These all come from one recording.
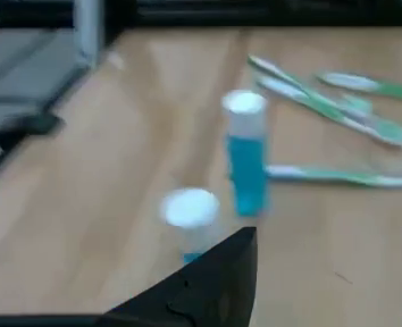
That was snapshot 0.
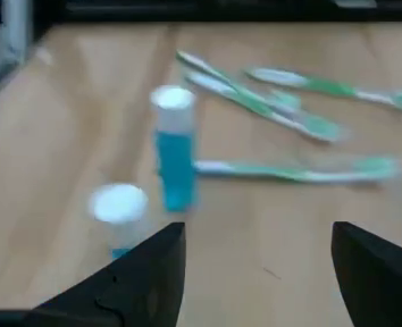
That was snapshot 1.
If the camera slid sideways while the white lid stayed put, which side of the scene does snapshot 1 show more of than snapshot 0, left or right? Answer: right
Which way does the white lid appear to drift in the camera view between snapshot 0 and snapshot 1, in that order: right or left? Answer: left
